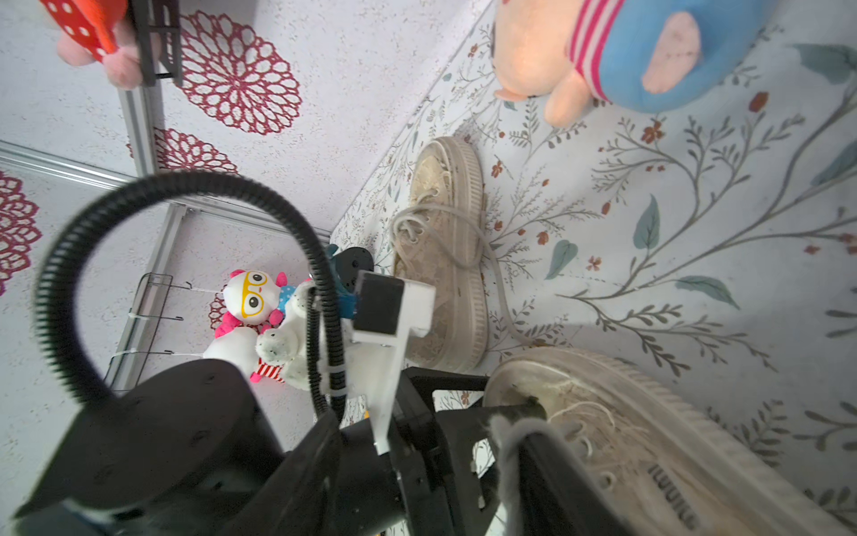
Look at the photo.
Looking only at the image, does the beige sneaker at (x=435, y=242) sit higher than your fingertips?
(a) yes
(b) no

a

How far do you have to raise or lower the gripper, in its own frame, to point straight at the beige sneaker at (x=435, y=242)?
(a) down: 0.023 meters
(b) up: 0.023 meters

a

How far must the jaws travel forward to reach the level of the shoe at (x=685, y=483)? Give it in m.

0.012 meters

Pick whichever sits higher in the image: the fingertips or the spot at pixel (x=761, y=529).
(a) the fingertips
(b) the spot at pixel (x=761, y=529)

a

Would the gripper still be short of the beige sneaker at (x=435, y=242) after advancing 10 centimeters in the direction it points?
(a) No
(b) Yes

b

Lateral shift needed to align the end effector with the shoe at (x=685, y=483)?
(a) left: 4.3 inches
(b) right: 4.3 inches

b

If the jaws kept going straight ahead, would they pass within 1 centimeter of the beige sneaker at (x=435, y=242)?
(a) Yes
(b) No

b

